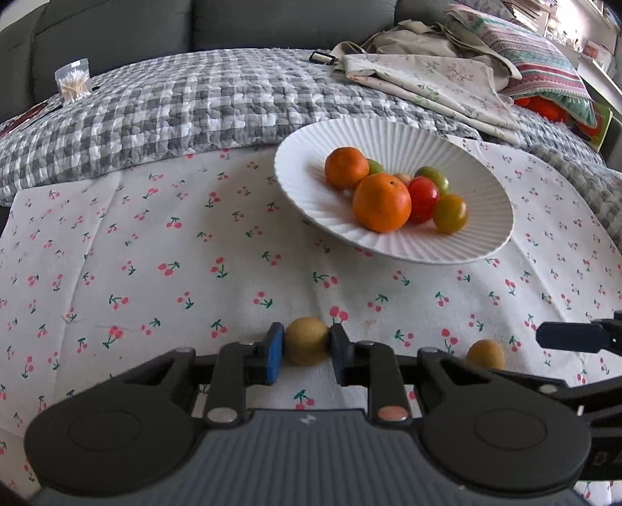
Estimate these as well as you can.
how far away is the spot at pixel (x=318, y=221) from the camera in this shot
Somewhere near 17.8 centimetres.

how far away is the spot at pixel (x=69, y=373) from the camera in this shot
Somewhere near 13.8 centimetres.

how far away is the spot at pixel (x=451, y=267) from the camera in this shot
Somewhere near 21.4 centimetres.

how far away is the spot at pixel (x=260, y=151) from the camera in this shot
Somewhere near 30.4 centimetres.

